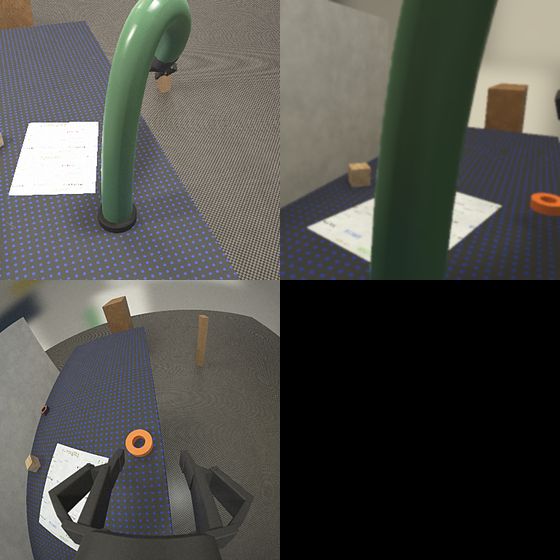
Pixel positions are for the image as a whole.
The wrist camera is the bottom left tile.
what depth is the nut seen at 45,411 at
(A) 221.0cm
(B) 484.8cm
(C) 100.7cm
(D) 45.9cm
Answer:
D
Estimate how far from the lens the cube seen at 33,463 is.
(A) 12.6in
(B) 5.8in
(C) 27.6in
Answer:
A
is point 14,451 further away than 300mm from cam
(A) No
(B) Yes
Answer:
B
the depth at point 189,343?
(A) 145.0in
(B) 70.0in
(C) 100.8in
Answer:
B
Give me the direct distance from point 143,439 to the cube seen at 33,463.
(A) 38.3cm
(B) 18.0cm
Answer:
A
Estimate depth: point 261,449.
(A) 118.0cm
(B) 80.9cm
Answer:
B
